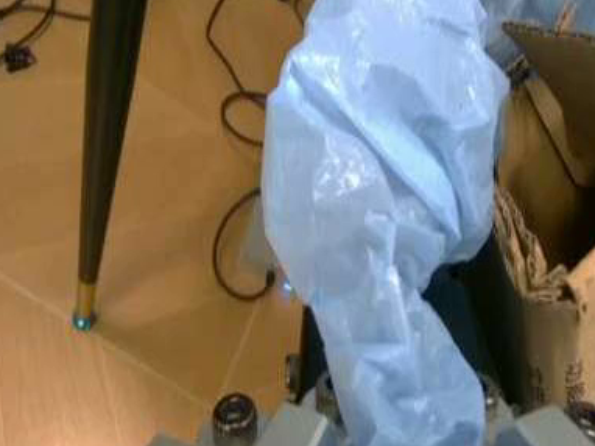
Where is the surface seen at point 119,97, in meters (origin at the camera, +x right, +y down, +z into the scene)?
(-0.175, -0.092, 0.521)

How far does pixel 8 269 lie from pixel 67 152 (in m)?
0.192

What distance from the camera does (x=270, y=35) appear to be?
118.7cm

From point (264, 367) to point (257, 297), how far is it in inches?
3.89

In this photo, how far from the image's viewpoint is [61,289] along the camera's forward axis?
810 mm

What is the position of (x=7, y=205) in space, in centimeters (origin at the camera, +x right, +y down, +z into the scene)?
(-46.6, -2.0, 85.1)

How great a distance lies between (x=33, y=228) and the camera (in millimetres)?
843

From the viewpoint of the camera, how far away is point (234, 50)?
1.136m

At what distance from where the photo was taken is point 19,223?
2.760 ft

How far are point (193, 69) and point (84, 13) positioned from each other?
9.01 inches

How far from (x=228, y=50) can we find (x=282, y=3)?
0.199 meters

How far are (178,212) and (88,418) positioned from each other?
304 millimetres

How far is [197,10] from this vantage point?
116.1 centimetres

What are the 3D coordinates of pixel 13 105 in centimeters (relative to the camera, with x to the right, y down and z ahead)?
(-49.8, -15.4, 93.7)

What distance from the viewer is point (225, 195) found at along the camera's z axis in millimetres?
963

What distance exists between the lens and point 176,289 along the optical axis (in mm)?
857

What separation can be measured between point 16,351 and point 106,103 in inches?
15.43

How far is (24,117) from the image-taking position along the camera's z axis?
3.048 ft
